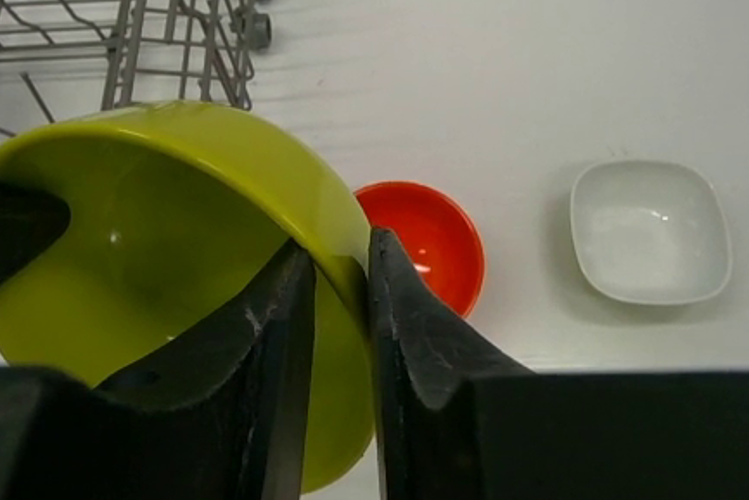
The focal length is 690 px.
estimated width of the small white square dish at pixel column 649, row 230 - 0.101 m
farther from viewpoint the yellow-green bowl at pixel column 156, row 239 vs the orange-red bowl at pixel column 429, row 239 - The orange-red bowl
